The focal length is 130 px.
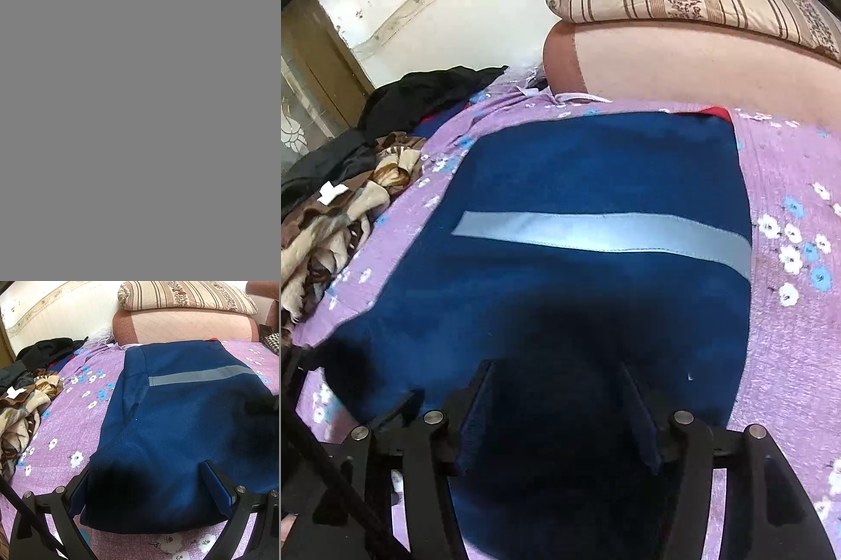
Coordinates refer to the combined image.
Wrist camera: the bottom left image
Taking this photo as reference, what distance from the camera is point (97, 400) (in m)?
0.253

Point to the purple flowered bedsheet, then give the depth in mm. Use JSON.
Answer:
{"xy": [70, 418], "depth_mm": 235}

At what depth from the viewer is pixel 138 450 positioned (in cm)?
10.8

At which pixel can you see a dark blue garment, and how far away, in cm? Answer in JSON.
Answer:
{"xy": [184, 421], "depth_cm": 12.5}

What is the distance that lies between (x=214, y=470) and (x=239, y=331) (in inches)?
28.25

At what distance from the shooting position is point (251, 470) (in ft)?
0.264

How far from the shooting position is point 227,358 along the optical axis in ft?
0.617

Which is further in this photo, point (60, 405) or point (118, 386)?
point (60, 405)

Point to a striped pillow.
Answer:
[186, 296]

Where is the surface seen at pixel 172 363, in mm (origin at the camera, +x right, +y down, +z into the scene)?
(53, -93, 195)

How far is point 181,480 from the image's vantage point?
9.4 centimetres

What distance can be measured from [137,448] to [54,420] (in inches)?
9.19

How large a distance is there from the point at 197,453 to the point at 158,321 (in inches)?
21.53

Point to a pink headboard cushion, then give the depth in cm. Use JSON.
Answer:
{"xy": [184, 325], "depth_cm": 42.7}

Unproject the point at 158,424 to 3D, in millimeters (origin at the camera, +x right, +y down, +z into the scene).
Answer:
(18, 4, 125)

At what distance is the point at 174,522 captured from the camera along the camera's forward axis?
3.09 inches

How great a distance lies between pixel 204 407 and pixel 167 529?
12.4cm

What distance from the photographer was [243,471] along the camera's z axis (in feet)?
0.273

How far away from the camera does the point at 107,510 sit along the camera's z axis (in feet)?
0.289

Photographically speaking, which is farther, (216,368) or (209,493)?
(216,368)

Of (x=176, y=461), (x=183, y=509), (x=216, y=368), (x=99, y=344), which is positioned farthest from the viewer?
(x=99, y=344)
